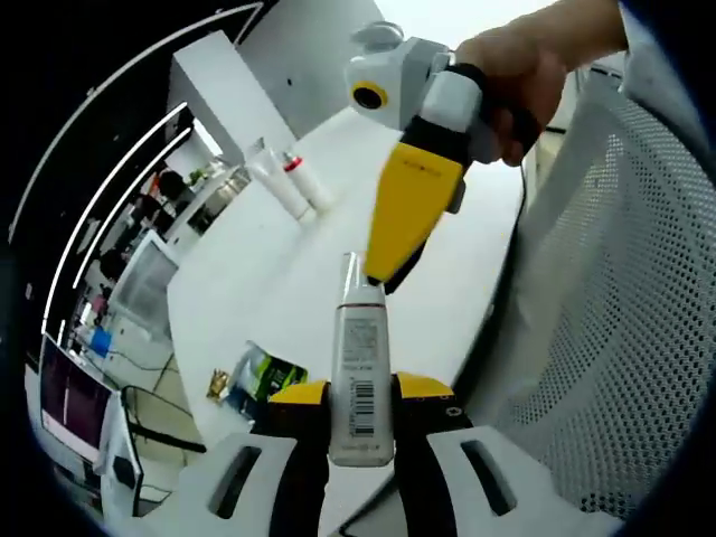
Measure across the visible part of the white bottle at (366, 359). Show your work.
Real span ≈ 2.5 cm
Edges: (333, 359), (388, 359)
Span in the image = 388 − 333 = 55 px
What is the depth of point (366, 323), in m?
0.113
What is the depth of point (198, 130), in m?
4.004
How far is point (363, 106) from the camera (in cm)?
14.7
